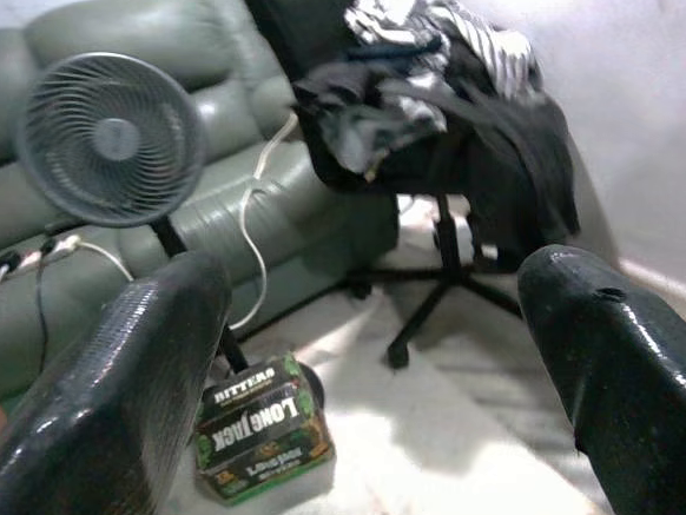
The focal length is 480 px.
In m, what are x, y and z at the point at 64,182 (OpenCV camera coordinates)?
(-0.368, -0.099, 0.629)

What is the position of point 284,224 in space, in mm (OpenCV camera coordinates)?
(-131, -74, 1071)

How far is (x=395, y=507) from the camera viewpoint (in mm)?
852

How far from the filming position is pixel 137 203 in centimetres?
67.6

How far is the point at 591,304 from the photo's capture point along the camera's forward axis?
0.244 ft

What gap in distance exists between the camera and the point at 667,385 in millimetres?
60

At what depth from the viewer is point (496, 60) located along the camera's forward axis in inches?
37.18

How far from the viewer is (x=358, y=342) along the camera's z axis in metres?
1.21

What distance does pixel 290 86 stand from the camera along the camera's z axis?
910 millimetres

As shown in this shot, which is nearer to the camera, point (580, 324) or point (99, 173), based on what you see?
point (580, 324)

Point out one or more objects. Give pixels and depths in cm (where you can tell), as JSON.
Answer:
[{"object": "fan", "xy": [112, 142], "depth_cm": 65.7}, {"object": "office chair", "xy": [441, 142], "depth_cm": 79.9}, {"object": "green box", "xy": [258, 431], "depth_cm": 85.0}, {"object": "grey-green sofa", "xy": [192, 48]}]

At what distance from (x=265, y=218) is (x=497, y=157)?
20.03 inches

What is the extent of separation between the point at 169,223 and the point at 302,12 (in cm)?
45.9

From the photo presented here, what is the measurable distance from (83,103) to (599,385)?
0.72 meters

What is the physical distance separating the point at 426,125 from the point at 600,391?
0.76m

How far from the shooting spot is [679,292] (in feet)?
3.45

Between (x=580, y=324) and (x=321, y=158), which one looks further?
(x=321, y=158)
